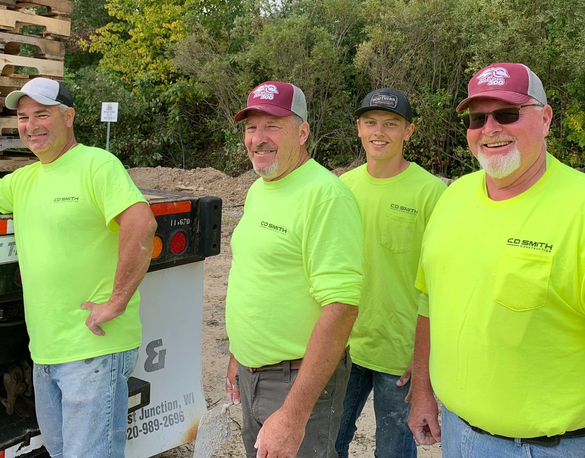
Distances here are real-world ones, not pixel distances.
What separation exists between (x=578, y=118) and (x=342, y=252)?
28.9ft

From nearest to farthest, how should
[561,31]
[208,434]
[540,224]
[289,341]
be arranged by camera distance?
[540,224] → [289,341] → [208,434] → [561,31]

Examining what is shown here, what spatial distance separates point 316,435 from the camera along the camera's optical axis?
209 cm

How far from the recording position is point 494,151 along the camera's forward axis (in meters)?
1.82

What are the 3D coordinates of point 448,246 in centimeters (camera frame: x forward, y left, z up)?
(190, -51, -6)

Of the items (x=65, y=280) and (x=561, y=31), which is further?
(x=561, y=31)

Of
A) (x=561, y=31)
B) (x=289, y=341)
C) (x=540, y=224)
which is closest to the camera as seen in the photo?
(x=540, y=224)

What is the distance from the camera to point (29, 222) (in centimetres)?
237

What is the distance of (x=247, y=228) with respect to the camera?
7.24ft

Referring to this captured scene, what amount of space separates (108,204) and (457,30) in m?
10.1

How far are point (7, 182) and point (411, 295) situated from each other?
187 cm

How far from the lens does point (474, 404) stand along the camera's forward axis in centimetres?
178

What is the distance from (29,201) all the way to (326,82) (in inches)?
451

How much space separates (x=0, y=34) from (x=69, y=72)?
18434 millimetres

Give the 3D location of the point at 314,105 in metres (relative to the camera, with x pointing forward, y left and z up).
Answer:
(13.64, -0.51, 2.88)

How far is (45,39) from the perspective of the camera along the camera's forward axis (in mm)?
4151

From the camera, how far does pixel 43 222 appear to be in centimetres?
234

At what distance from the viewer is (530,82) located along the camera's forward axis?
181 centimetres

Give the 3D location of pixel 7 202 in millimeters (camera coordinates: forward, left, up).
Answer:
(2592, 1258, 117)

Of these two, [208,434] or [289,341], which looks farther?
[208,434]

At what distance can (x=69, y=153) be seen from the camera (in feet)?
8.11

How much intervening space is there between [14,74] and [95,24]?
70.1ft

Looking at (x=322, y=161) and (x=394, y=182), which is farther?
(x=322, y=161)
